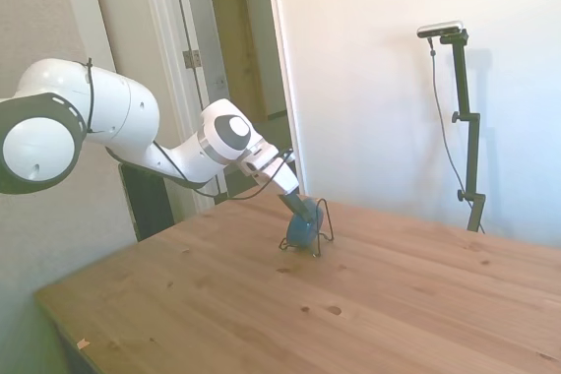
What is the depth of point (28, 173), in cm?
40.8
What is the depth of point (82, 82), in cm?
51.3
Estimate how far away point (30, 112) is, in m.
0.411
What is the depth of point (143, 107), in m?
0.584
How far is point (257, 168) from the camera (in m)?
0.820
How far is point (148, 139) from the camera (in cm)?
61.9
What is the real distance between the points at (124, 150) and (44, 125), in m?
0.204
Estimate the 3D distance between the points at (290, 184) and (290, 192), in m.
0.064
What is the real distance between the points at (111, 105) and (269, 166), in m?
0.353
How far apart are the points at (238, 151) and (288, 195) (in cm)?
17.0
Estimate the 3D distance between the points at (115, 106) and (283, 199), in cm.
47.5
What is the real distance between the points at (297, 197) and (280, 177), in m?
0.096
